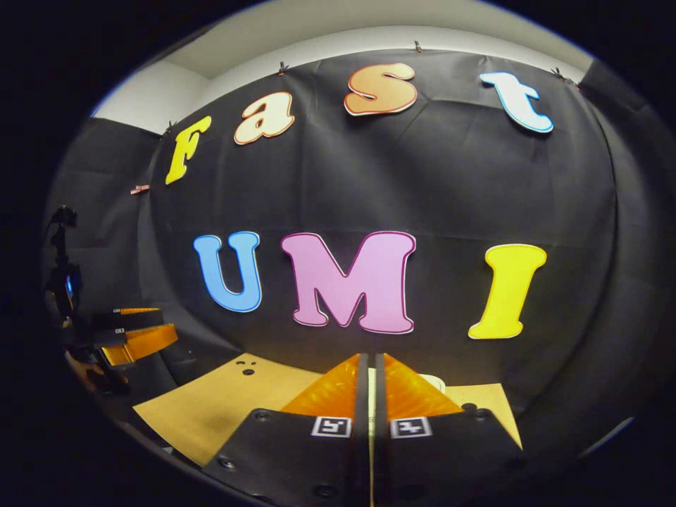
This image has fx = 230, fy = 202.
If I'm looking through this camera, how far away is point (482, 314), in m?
0.453 metres.
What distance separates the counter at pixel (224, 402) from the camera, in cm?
54.6 centimetres, roughly.
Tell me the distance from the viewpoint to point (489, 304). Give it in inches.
It's 17.3 inches away.
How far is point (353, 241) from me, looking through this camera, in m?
It's about 0.537 metres away.
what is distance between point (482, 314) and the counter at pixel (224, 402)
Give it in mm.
Looks like 862 millimetres.
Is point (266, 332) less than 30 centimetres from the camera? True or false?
False
